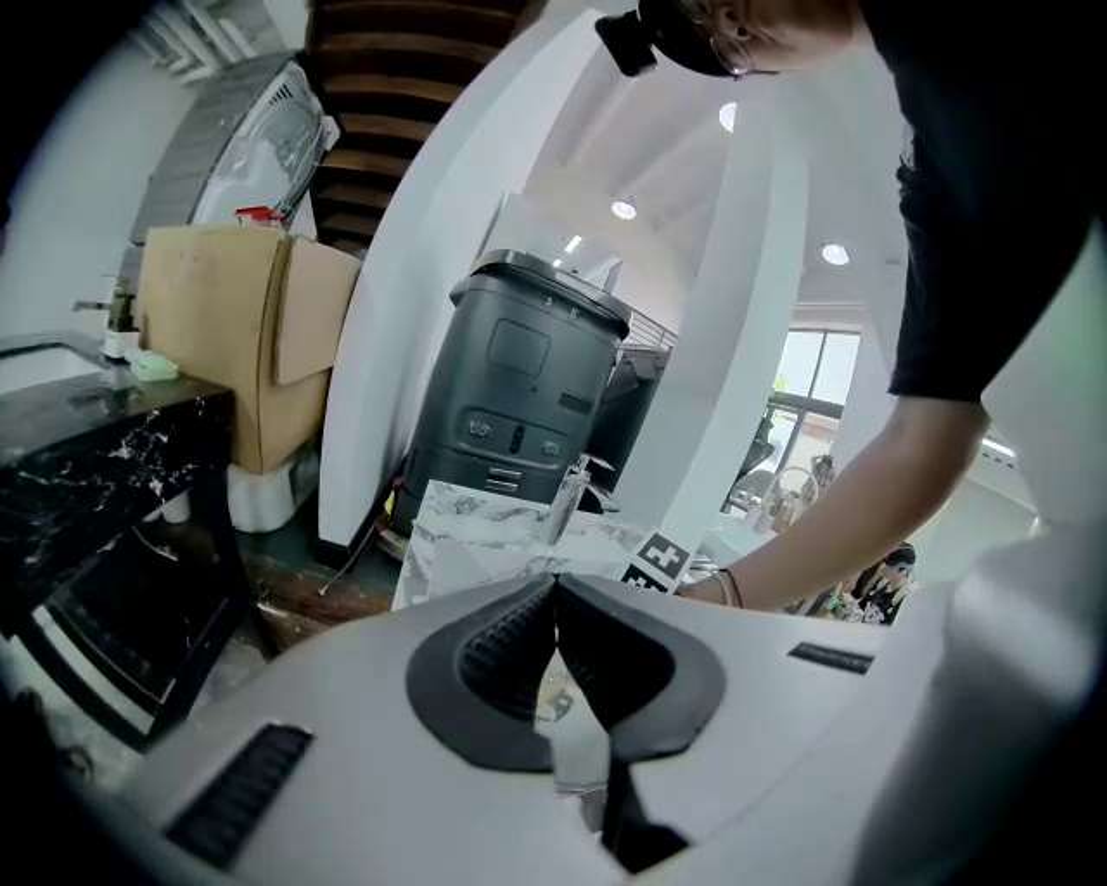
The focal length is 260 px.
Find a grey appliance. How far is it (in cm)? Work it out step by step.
Position in the image: (528, 390)
Edge pixels: (430, 384), (592, 426)
Size in the image = sqrt((592 - 430)^2 + (426 - 384)^2) = 167 px
Real size ≈ 51.4 cm
Distance = focal length * real size / size in the image = 260 * 51.4 / 167 = 80.0 cm
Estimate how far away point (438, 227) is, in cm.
57.7
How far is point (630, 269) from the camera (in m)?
3.244
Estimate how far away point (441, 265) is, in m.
0.786
